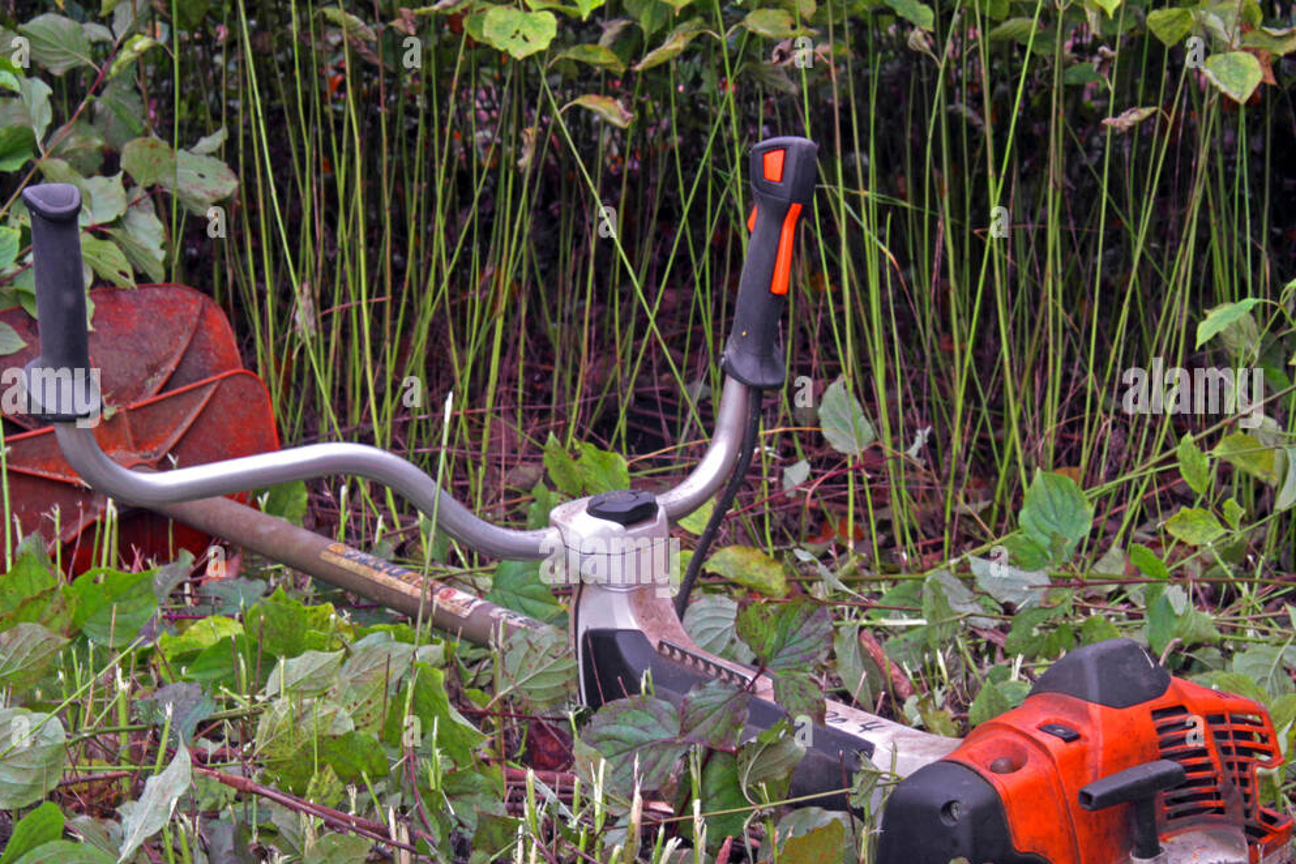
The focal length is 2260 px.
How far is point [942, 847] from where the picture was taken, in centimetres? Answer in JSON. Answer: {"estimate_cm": 154.6}
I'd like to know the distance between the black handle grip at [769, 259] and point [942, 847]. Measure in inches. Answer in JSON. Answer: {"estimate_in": 20.9}
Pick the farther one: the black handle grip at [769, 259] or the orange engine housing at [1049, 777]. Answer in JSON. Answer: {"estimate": "black handle grip"}
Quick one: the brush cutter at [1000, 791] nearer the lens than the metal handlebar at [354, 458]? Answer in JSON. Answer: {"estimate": true}
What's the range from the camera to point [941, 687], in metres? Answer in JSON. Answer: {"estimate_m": 2.078}
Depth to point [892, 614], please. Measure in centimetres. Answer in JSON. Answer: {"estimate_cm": 225.4}
